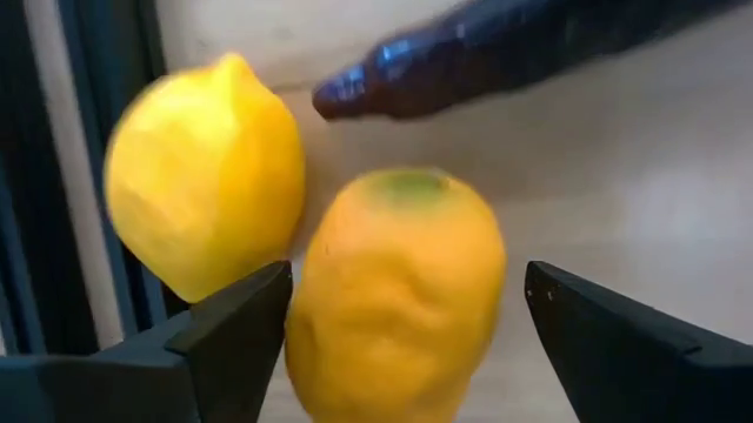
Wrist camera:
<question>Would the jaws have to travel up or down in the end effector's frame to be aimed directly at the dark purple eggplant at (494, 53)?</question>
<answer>It's up in the gripper's frame.</answer>
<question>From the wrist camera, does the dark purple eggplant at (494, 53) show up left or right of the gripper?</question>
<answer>Pretty sure it's right.</answer>
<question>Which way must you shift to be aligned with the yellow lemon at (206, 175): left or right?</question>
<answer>left</answer>
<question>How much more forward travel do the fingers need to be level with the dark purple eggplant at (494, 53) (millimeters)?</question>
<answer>Looks like 8 millimeters.</answer>
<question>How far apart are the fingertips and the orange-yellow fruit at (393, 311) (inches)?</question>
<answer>Something like 1.2 inches.</answer>
